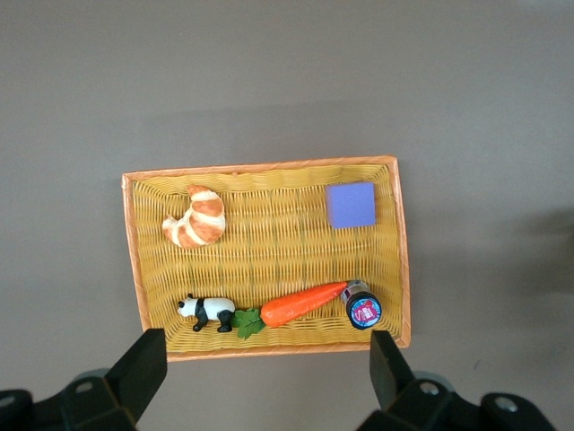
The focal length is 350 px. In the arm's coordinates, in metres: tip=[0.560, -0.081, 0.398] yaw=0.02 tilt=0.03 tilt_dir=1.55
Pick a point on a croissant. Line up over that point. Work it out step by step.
Croissant: at (195, 218)
Spot straight below the gripper: (283, 244)
Gap right in the picture ≈ -0.128 m
Gap up in the picture ≈ 0.047 m
Picture right, in the arm's axes = (cos(yaw), sin(yaw)) = (cos(0.02), sin(0.02)) = (1.000, 0.020)
Picture up, in the arm's axes = (-sin(yaw), cos(yaw)) = (-0.020, 1.000)
Move = gap right × picture right + gap up × picture up = -0.128 × (1.000, 0.020) + 0.047 × (-0.020, 1.000) = (-0.129, 0.044) m
New position = tip + move = (0.560, -0.081) + (-0.129, 0.044) = (0.431, -0.037) m
Distance to move = √((-0.129)² + 0.044²) = 0.136 m
Lined up before moving (within 0.02 m)? 0.136 ≥ 0.02, so no
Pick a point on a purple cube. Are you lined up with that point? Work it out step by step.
Purple cube: at (351, 205)
Spot straight below the gripper: (283, 244)
Gap right in the picture ≈ 0.097 m
Gap up in the picture ≈ 0.062 m
Picture right, in the arm's axes = (cos(yaw), sin(yaw)) = (cos(0.02), sin(0.02)) = (1.000, 0.020)
Picture up, in the arm's axes = (-sin(yaw), cos(yaw)) = (-0.020, 1.000)
Move = gap right × picture right + gap up × picture up = 0.097 × (1.000, 0.020) + 0.062 × (-0.020, 1.000) = (0.096, 0.064) m
New position = tip + move = (0.560, -0.081) + (0.096, 0.064) = (0.656, -0.017) m
Distance to move = √(0.096² + 0.064²) = 0.115 m
Lined up (within 0.02 m)? 0.115 ≥ 0.02, so no
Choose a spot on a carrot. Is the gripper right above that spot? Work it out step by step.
Carrot: at (300, 303)
Spot straight below the gripper: (283, 244)
Gap right in the picture ≈ 0.025 m
Gap up in the picture ≈ -0.089 m
Picture right, in the arm's axes = (cos(yaw), sin(yaw)) = (cos(0.02), sin(0.02)) = (1.000, 0.020)
Picture up, in the arm's axes = (-sin(yaw), cos(yaw)) = (-0.020, 1.000)
Move = gap right × picture right + gap up × picture up = 0.025 × (1.000, 0.020) + (-0.089) × (-0.020, 1.000) = (0.027, -0.088) m
New position = tip + move = (0.560, -0.081) + (0.027, -0.088) = (0.587, -0.169) m
Distance to move = √(0.027² + (-0.088)²) = 0.092 m
Lined up (within 0.02 m)? 0.092 ≥ 0.02, so no
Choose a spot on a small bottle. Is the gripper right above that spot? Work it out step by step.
Small bottle: at (364, 311)
Spot straight below the gripper: (283, 244)
Gap right in the picture ≈ 0.112 m
Gap up in the picture ≈ -0.084 m
Picture right, in the arm's axes = (cos(yaw), sin(yaw)) = (cos(0.02), sin(0.02)) = (1.000, 0.020)
Picture up, in the arm's axes = (-sin(yaw), cos(yaw)) = (-0.020, 1.000)
Move = gap right × picture right + gap up × picture up = 0.112 × (1.000, 0.020) + (-0.084) × (-0.020, 1.000) = (0.114, -0.082) m
New position = tip + move = (0.560, -0.081) + (0.114, -0.082) = (0.674, -0.163) m
Distance to move = √(0.114² + (-0.082)²) = 0.140 m
Lined up (within 0.02 m)? 0.140 ≥ 0.02, so no
